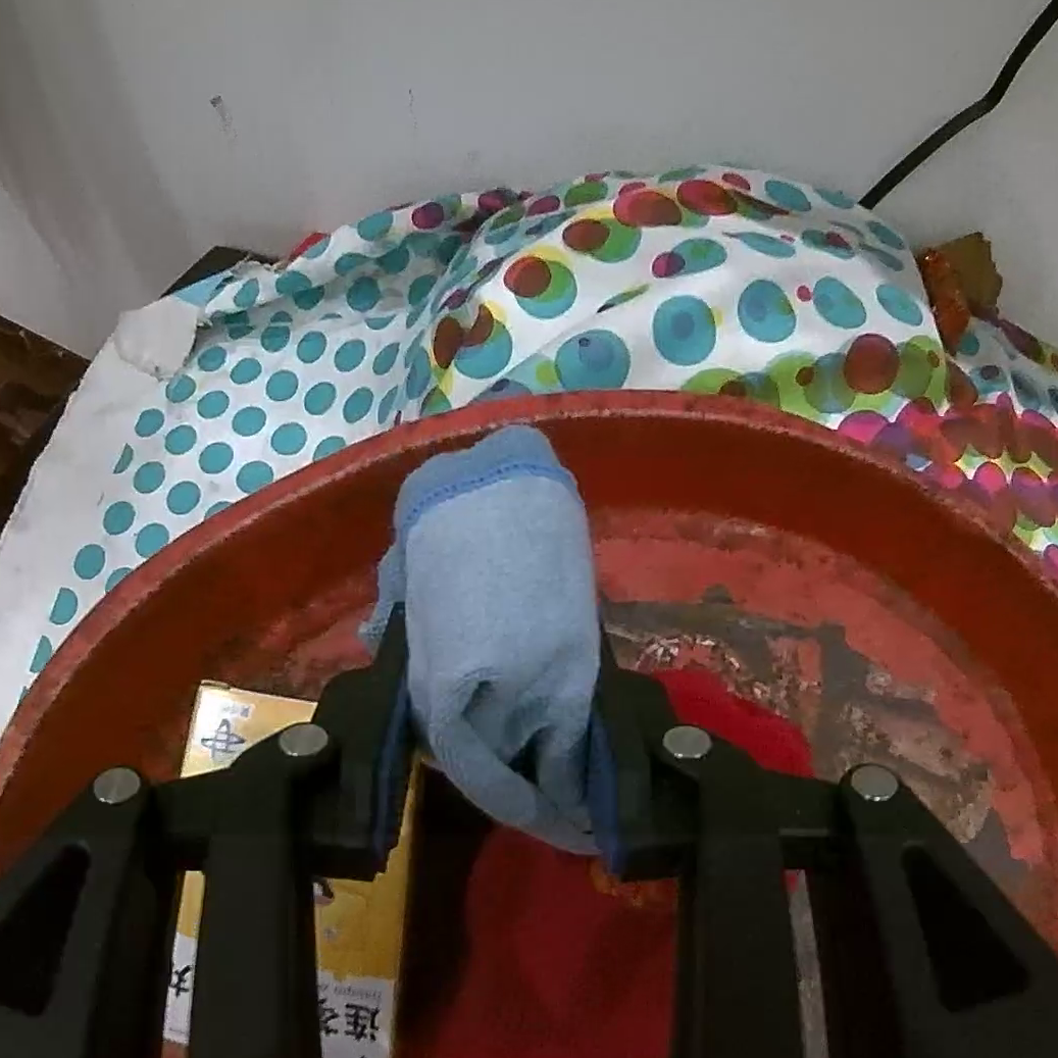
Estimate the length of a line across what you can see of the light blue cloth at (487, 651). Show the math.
Real span ≈ 3.0 cm
Edges: (406, 660), (601, 640)
Span in the image = √((601 - 406)² + (660 - 640)²) = 196 px
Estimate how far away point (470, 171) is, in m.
0.365
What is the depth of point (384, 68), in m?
0.328
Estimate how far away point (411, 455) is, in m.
0.151
